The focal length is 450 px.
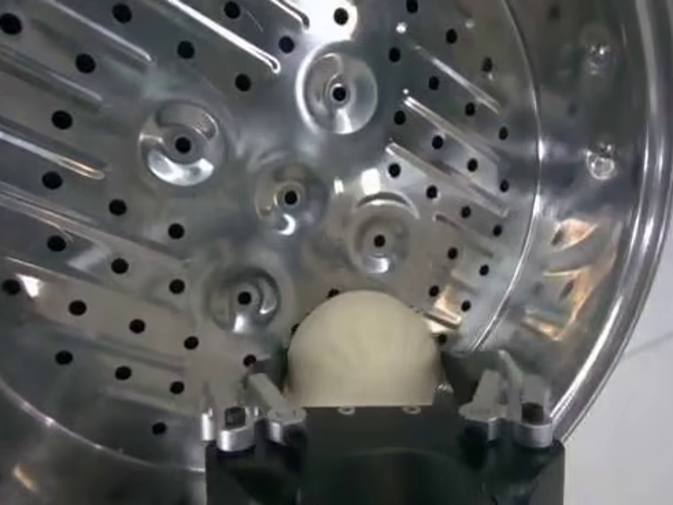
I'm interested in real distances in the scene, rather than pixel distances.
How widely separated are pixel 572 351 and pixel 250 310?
16.3cm

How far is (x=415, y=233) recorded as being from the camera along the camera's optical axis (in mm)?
233

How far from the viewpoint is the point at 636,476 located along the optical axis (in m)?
0.385

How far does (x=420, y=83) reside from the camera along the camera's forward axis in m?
0.214

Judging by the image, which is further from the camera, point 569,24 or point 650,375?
point 650,375

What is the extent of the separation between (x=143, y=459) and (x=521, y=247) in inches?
9.30

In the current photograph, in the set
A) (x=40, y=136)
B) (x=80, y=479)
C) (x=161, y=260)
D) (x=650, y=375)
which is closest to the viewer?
(x=40, y=136)

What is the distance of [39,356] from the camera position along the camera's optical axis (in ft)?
0.716

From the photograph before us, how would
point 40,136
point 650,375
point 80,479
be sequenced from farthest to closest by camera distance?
point 650,375 > point 80,479 > point 40,136

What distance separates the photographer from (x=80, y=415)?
0.752 feet

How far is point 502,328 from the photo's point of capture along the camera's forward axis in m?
0.255

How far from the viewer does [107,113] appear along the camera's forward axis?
0.573 feet

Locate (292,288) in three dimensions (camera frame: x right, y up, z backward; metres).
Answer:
(-0.021, -0.018, -0.221)

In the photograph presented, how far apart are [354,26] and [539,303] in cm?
16.7

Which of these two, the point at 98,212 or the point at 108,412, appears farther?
the point at 108,412

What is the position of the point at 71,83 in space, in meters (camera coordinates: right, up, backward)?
(-0.097, 0.062, -0.169)

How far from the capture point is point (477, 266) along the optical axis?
250mm

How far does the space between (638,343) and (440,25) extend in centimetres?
49.9

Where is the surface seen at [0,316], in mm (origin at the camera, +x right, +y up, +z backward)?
(-152, -29, -206)

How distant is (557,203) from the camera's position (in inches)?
9.39

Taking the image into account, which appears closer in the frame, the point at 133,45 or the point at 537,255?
the point at 133,45

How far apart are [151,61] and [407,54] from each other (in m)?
0.111

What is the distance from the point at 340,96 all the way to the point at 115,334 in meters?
0.144
